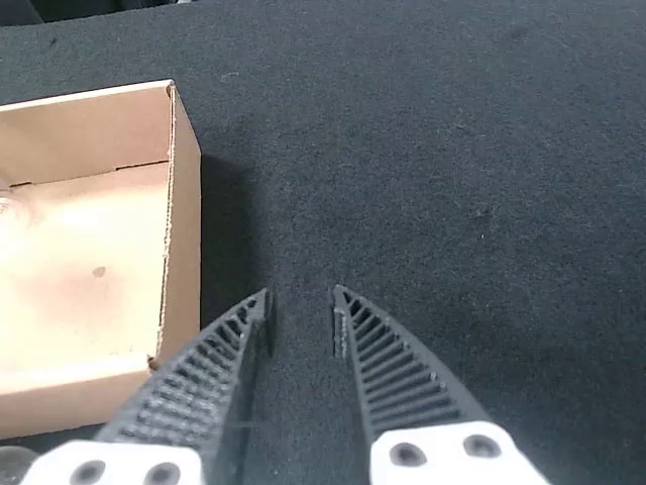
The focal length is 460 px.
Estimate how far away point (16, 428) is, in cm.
18.8
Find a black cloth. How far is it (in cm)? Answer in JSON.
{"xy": [436, 157], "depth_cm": 26.0}
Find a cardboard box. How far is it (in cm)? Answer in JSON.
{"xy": [99, 166], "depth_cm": 27.2}
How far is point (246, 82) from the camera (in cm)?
31.4
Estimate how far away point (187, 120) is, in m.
0.250
